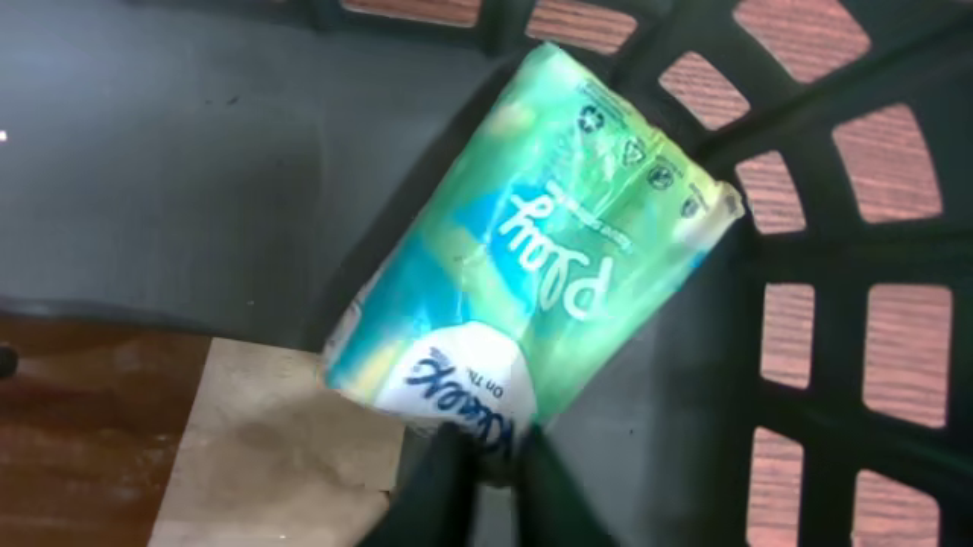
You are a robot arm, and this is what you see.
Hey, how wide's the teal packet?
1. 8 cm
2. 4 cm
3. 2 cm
2. 4 cm
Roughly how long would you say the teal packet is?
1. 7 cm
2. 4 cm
1. 7 cm
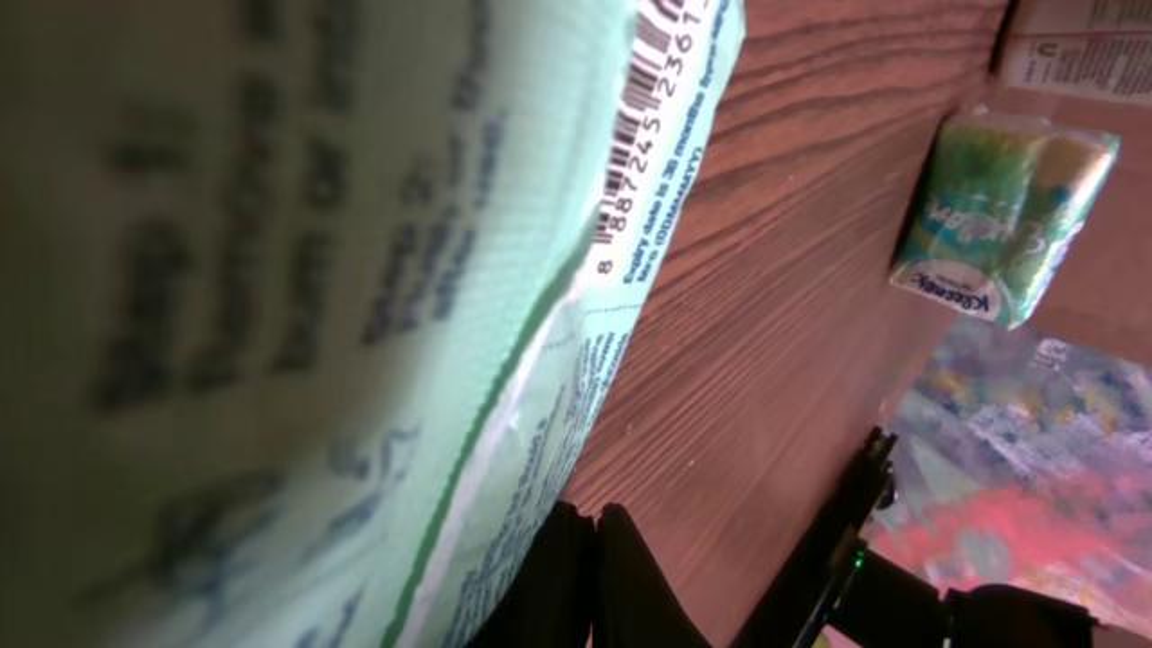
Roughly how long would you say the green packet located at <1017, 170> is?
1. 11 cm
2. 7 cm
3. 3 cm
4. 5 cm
2. 7 cm
